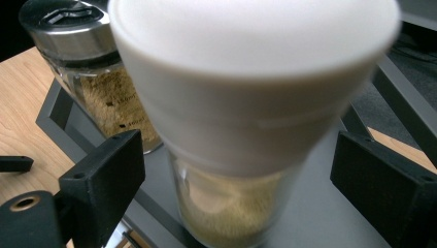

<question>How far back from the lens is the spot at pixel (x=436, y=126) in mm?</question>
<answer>248 mm.</answer>
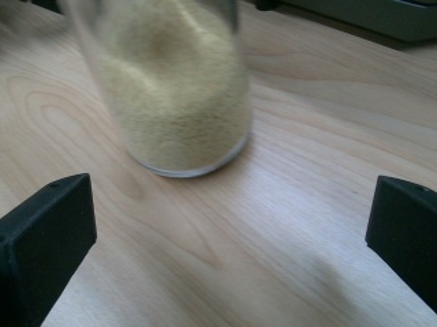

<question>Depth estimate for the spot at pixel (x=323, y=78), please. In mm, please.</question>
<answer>211 mm.</answer>
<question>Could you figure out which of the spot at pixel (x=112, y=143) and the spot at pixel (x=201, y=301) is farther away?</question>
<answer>The spot at pixel (x=112, y=143).</answer>
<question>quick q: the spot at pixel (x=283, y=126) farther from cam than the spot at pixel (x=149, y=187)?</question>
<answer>Yes.</answer>
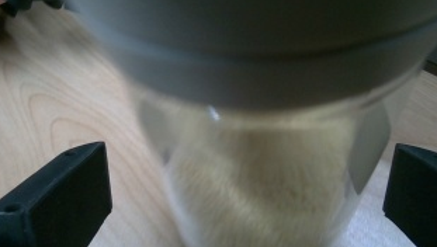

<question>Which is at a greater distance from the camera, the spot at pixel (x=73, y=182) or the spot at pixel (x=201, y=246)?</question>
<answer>The spot at pixel (x=201, y=246).</answer>
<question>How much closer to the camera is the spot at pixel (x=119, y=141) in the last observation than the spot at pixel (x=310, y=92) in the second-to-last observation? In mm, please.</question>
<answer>60 mm.</answer>
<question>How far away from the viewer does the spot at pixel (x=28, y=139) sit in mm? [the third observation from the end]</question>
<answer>350 mm.</answer>
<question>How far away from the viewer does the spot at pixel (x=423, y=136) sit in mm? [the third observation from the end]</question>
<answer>253 mm.</answer>
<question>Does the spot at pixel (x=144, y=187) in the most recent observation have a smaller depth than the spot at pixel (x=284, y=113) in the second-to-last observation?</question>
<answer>Yes.</answer>
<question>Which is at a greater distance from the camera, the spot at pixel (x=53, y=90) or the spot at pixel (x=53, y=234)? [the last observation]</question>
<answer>The spot at pixel (x=53, y=90).</answer>
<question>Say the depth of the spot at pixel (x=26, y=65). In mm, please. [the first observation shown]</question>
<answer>458 mm.</answer>
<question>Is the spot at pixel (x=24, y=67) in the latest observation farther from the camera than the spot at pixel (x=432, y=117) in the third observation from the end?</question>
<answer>No.</answer>
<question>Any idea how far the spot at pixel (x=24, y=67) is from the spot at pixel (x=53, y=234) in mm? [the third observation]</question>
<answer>139 mm.</answer>
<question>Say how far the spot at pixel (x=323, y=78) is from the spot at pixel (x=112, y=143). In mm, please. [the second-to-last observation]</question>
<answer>149 mm.</answer>
